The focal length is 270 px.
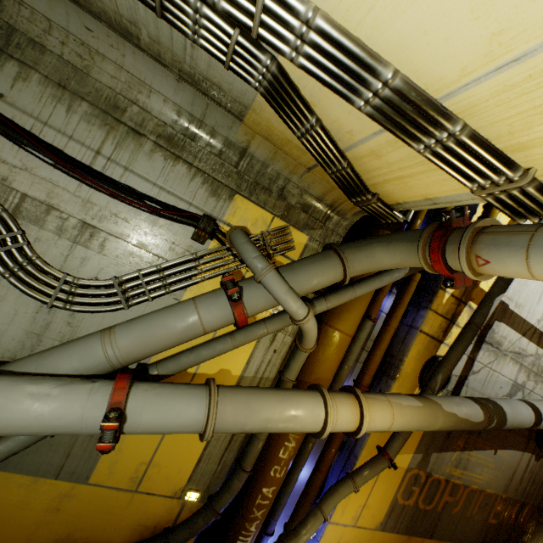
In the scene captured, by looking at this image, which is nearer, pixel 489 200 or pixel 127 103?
pixel 489 200

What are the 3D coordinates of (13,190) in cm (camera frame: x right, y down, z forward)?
(-292, -92, 308)

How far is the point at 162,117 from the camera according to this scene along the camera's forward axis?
136 inches

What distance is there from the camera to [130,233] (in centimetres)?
350

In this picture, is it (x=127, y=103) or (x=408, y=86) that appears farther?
(x=127, y=103)

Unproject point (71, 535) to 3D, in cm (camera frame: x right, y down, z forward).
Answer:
(-273, 361, 371)

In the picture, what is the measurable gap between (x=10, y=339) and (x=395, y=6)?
473 centimetres

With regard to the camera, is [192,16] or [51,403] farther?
[51,403]

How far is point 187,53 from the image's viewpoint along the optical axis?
2.63m

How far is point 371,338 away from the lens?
5512mm

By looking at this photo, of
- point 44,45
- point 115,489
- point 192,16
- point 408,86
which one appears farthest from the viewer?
point 115,489

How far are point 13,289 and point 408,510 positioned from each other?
815cm

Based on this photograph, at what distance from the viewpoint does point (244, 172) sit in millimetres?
3861

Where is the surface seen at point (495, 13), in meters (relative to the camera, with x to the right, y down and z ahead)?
(1.06, -1.23, 1.29)

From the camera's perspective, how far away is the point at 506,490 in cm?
689

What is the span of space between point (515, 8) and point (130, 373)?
382 cm

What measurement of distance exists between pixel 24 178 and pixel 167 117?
5.86ft

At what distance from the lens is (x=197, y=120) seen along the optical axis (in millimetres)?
3512

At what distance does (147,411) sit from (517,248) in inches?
146

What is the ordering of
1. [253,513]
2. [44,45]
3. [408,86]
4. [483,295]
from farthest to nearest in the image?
1. [483,295]
2. [253,513]
3. [44,45]
4. [408,86]

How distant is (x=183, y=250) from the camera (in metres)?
3.74

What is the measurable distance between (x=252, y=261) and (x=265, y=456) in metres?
3.25

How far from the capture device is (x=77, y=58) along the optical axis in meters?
3.10
